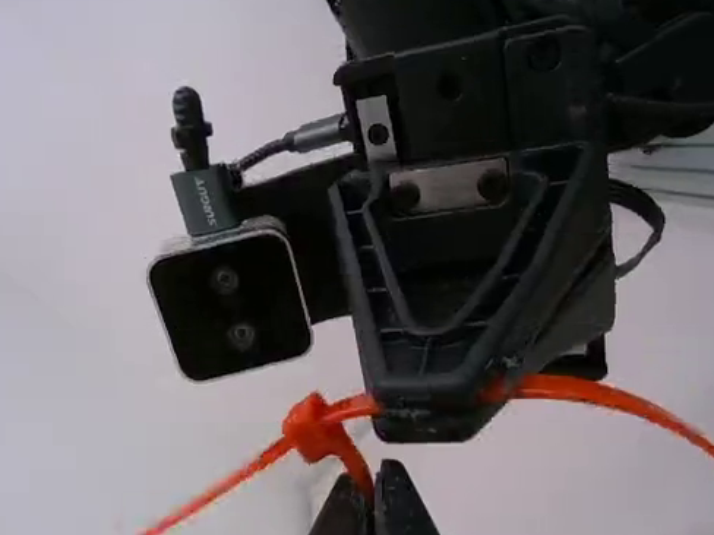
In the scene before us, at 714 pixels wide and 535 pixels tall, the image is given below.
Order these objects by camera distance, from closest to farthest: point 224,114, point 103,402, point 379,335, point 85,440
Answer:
point 379,335
point 85,440
point 103,402
point 224,114

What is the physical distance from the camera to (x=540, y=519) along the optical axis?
51.7cm

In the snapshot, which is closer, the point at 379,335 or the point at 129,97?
the point at 379,335

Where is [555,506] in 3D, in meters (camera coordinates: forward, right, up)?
(0.515, 0.184, -0.222)

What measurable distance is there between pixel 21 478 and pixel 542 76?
63.2cm

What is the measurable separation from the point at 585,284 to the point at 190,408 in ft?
2.876

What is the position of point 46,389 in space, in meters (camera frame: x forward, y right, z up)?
(0.711, -0.388, -0.153)

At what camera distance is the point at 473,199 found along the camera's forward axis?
139 mm

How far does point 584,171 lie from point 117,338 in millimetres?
874

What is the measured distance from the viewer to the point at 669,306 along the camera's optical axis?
58.7 cm

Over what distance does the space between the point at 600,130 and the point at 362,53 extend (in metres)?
0.119

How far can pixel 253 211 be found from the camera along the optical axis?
0.590ft

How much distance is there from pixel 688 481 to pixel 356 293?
0.437 m

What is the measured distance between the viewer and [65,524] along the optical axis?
0.561 metres

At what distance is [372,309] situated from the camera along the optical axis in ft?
0.351

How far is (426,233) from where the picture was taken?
0.139 m

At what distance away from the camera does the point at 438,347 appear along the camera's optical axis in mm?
91

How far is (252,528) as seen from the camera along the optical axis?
0.773m

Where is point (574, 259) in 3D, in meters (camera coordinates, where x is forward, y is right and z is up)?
(0.116, 0.044, 0.002)

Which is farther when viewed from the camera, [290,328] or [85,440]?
[85,440]

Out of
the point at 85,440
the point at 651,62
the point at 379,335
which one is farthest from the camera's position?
the point at 85,440

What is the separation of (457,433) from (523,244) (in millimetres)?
42

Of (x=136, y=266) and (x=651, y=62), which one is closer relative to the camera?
(x=651, y=62)
